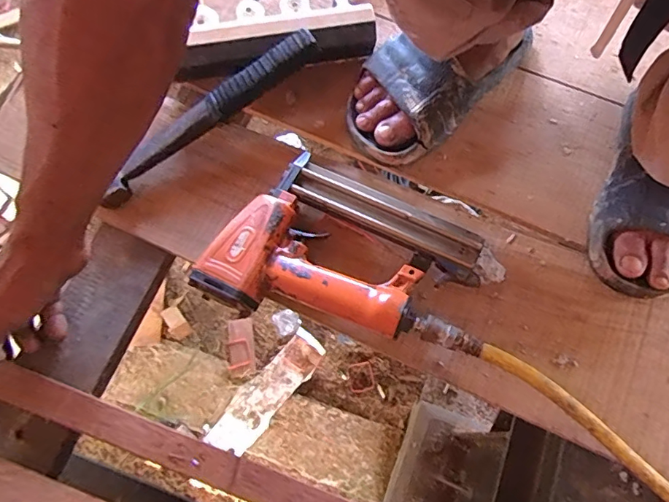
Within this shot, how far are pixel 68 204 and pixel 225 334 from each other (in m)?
1.050

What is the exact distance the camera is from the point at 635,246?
450mm

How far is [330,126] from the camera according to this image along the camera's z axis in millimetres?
557

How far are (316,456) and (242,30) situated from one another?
41.37 inches

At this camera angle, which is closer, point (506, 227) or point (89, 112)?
point (89, 112)

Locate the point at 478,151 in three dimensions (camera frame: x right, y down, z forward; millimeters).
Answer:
(162, -112, 534)

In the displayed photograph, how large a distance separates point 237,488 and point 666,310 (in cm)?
44.3

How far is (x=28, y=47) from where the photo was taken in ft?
1.058

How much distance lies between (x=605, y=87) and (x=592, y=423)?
0.387 meters

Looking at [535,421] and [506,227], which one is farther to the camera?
[506,227]

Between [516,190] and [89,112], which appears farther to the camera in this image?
[516,190]

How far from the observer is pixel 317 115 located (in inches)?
22.10

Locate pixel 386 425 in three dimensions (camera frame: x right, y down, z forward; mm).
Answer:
(139, 459, 1270)

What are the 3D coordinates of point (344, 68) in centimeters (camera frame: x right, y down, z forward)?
(1.3, -21.4, 57.1)

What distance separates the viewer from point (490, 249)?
49.7 cm

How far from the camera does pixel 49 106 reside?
0.345 metres

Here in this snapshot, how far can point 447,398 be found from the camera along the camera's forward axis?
1.290 metres

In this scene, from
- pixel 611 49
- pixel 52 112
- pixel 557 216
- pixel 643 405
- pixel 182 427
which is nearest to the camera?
pixel 52 112

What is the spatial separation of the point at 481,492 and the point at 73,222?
820mm

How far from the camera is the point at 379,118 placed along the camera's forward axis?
0.522 metres

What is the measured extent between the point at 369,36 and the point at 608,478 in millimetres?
508

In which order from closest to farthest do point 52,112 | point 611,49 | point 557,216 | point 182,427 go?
point 52,112 < point 557,216 < point 611,49 < point 182,427

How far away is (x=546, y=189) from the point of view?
510 millimetres
